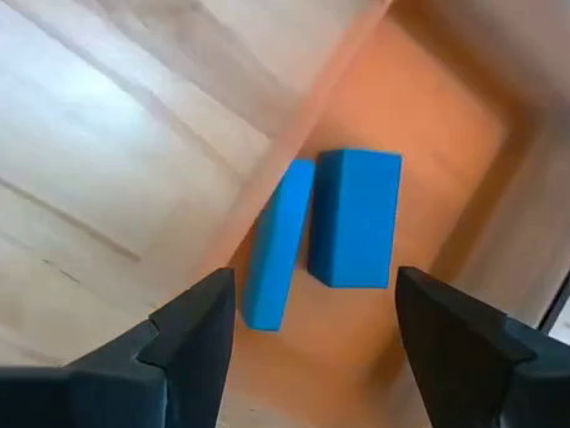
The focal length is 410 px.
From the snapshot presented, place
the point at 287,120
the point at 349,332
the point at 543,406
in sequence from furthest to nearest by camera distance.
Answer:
the point at 349,332 > the point at 287,120 > the point at 543,406

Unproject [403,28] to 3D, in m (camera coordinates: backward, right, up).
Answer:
(-0.205, 0.059, 0.093)

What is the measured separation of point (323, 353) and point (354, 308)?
2.8 centimetres

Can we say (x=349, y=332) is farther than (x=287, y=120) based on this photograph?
Yes

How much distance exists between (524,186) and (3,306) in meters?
0.259

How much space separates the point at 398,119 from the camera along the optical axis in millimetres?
210

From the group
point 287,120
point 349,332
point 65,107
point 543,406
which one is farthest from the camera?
point 349,332

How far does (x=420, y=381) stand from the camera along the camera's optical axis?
0.091 metres

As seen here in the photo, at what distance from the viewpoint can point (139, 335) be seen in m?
0.068

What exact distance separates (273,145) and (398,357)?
0.134 metres

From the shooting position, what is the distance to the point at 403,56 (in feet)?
0.679

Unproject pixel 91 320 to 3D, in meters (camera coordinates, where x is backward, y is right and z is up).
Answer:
(-0.175, -0.085, -0.047)

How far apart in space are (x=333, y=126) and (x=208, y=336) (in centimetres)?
14.4

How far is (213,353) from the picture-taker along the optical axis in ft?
0.271

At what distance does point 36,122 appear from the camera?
16.2 cm

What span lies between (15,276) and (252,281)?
0.100m

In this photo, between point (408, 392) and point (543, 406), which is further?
point (408, 392)

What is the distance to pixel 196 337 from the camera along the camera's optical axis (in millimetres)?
71

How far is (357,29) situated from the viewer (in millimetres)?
199

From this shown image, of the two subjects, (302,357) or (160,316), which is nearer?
(160,316)

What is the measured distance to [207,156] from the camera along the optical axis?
0.603ft

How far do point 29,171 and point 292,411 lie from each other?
0.551 ft

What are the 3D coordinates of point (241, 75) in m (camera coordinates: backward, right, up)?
(-0.185, -0.020, 0.063)
